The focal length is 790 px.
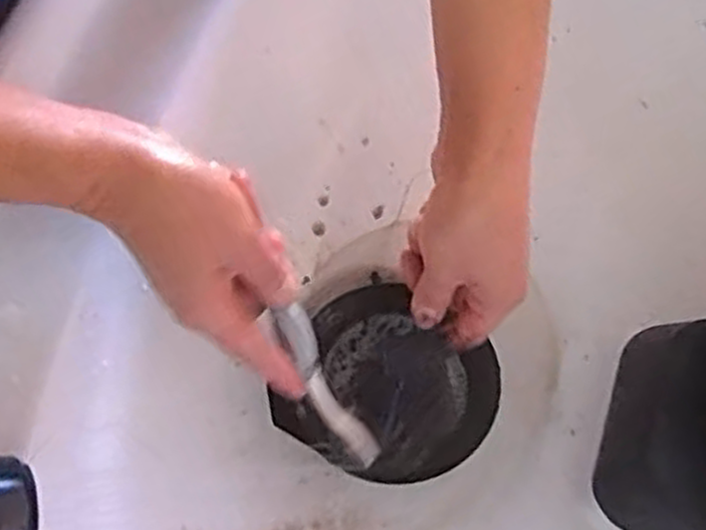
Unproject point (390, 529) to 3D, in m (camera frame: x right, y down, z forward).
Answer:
(0.024, 0.164, 0.495)

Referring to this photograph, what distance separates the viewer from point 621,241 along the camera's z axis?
0.537 metres

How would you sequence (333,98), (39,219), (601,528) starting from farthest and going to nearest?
(333,98) → (601,528) → (39,219)

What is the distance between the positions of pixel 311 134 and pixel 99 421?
0.799ft

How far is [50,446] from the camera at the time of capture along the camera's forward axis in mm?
371

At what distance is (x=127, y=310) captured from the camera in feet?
1.351

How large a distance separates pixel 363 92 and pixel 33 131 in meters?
0.283

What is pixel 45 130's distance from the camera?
315 millimetres

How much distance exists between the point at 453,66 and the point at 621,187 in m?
0.242

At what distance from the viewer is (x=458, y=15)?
0.339m

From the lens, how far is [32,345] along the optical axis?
1.217 feet

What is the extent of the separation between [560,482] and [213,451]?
21.7 cm

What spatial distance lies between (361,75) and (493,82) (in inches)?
8.92

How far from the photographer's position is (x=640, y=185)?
0.535 metres

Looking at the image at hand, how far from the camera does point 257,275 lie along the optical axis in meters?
0.362

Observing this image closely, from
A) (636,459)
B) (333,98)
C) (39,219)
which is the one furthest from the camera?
(333,98)

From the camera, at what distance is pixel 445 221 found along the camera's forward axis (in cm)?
35.9

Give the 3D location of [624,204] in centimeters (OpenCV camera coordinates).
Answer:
(18.6, -4.1, 54.0)

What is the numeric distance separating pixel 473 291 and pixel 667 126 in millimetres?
222

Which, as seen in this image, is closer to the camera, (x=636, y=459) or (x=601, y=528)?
(x=636, y=459)

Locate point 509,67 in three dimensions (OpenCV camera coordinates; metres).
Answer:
(0.066, -0.083, 0.330)

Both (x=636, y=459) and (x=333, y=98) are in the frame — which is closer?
(x=636, y=459)

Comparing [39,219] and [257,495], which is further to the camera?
[257,495]
